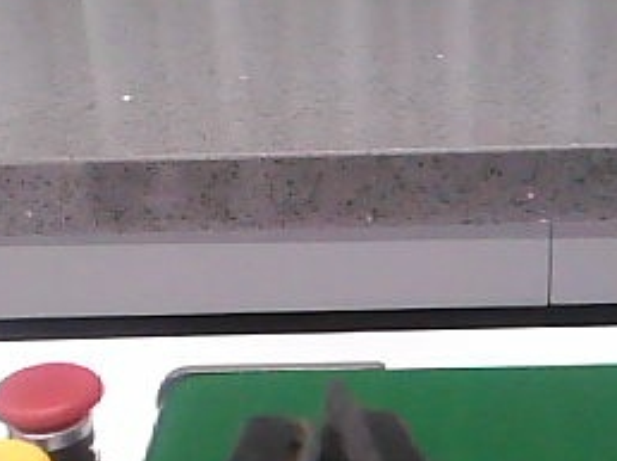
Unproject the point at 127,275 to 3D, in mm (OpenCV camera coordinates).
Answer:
(-92, 23, 598)

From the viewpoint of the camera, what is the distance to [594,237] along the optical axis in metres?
0.577

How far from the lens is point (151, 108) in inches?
25.37

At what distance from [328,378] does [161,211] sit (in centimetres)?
19.6

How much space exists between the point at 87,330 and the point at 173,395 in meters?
0.220

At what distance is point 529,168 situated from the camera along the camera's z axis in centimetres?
55.6

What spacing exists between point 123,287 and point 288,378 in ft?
0.707

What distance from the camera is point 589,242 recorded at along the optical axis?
0.578 meters

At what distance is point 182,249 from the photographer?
59.0 cm

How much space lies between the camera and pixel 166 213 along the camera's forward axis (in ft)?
1.888

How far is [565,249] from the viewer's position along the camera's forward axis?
581 mm

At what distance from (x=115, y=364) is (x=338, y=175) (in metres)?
0.143

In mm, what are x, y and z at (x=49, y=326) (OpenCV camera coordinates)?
(-135, 50, 612)

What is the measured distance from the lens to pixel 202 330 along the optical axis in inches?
23.97

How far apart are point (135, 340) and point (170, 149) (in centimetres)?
10.1

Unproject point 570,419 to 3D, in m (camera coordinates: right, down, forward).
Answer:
(0.084, 0.061, 0.377)

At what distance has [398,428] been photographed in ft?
0.377
